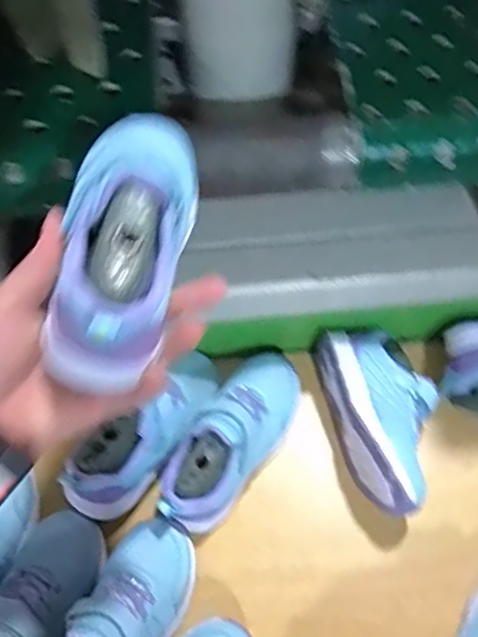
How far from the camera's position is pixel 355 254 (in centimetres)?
56.1

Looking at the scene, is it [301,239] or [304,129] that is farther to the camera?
[301,239]

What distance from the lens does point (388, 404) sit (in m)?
0.564

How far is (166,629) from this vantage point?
514mm

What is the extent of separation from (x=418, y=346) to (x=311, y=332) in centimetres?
11.9

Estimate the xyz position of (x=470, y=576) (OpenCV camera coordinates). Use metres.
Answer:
(0.205, 0.229, 0.546)

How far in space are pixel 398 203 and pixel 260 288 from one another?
0.156 metres

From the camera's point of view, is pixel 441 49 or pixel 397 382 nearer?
pixel 441 49

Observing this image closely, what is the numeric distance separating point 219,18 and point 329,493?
0.420 m

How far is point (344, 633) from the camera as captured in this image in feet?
1.747

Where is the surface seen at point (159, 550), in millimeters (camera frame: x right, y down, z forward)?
(-66, 195, 522)

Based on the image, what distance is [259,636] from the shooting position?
0.531 m

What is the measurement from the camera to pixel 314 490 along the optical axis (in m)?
0.590

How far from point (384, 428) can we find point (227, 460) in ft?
0.459

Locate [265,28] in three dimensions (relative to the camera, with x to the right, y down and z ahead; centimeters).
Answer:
(2.2, -23.1, 50.9)

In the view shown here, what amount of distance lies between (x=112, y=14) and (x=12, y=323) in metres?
0.313

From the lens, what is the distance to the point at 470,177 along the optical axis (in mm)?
485

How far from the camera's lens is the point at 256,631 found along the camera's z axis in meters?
0.533

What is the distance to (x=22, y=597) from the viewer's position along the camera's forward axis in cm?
48.1

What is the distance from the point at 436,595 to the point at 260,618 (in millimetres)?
156

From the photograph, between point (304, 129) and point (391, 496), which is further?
point (391, 496)
